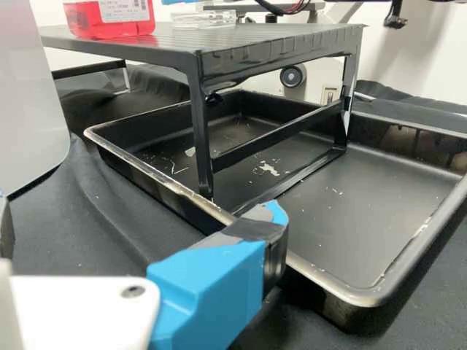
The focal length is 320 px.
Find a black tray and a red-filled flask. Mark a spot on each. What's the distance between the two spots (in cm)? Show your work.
Black tray: at (367, 214), depth ~ 31.3 cm
Red-filled flask: at (101, 18), depth ~ 32.0 cm
Gap in the image plane ~ 31.9 cm
Depth gap = 32.0 - 31.3 = 0.7 cm
Straight-line distance = sqrt(gap in the image plane**2 + depth gap**2) = sqrt(31.9**2 + 0.7**2) = 31.9 cm
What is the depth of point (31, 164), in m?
0.378
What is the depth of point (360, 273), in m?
0.250
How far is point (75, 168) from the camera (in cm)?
36.8
